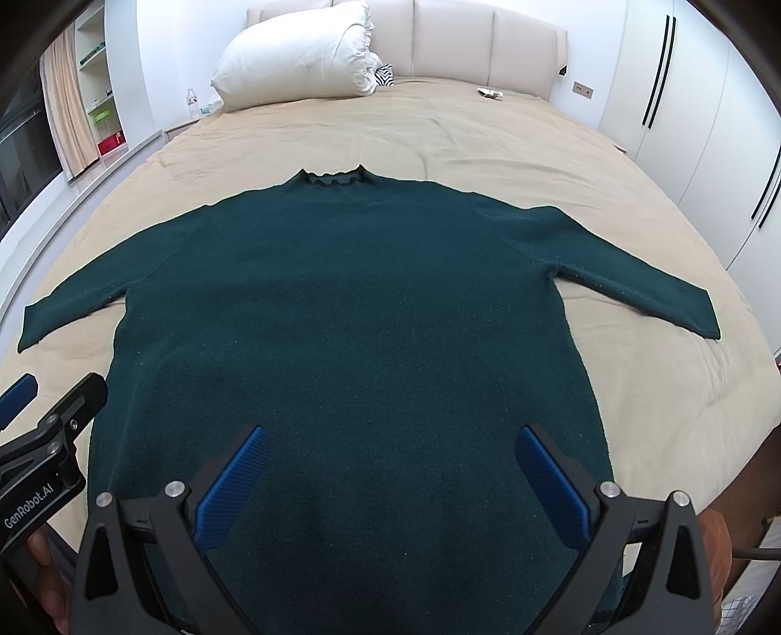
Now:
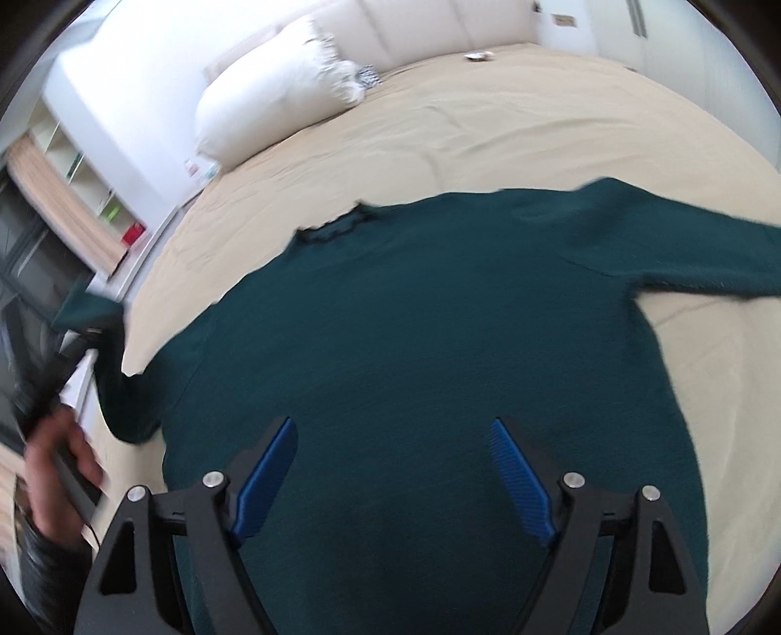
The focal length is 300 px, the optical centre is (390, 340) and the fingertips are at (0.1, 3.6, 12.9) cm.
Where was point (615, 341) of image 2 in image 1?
[532, 294]
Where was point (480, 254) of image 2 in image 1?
[446, 223]
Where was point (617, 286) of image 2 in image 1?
[539, 267]
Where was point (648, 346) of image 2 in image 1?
[556, 306]
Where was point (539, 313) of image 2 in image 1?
[481, 266]
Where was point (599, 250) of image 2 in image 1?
[532, 246]
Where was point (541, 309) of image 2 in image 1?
[482, 264]
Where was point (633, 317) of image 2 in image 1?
[548, 286]
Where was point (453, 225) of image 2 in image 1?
[431, 202]
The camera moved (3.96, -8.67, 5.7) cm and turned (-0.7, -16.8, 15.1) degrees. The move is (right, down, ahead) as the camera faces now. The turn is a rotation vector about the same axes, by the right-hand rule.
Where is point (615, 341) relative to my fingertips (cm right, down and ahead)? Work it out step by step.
In image 1: (532, 294)
Lens distortion: too large to triangulate
Depth by eye ≈ 14.9 cm
Right of the camera ≈ 14.0 cm
Down from the camera ≈ 0.0 cm
From the fingertips = (right, down, depth) − fingertips = (14.0, 0.0, 14.9) − (0.1, 3.6, 12.9) = (13.9, -3.6, 2.0) cm
If I closed now, would that point be between the fingertips? no
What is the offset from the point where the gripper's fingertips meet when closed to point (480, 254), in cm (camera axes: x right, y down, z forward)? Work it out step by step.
In image 1: (446, 223)
Lens distortion: too large to triangulate
Depth by eye ≈ 22.2 cm
Right of the camera ≈ 7.1 cm
Down from the camera ≈ -6.7 cm
From the fingertips = (right, down, depth) − fingertips = (7.1, -6.7, 22.2) − (0.1, 3.6, 12.9) = (7.0, -10.3, 9.3) cm
If I closed now, would that point be between the fingertips? no
